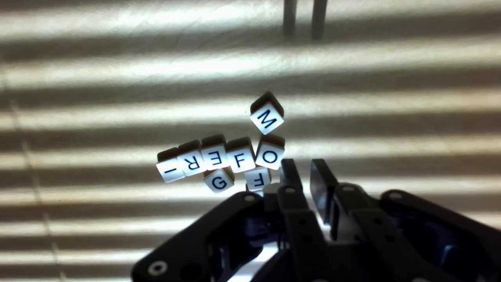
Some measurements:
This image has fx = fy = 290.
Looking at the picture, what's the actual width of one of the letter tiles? Somewhere near 0.8 inches.
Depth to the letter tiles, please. Depth: 8.7 inches.
